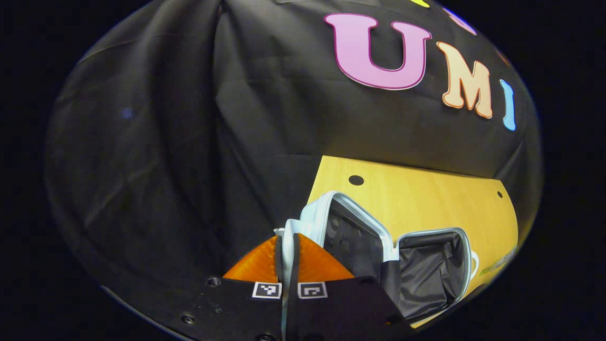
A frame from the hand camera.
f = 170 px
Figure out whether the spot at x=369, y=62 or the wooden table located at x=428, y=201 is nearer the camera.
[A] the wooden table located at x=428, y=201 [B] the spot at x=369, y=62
B
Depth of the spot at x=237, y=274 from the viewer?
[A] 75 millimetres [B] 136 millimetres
A
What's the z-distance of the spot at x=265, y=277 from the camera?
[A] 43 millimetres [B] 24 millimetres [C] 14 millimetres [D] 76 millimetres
D
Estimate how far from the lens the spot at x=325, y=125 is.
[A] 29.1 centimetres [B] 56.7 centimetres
B
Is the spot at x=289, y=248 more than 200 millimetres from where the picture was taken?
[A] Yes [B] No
B
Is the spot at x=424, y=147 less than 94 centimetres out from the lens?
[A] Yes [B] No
A
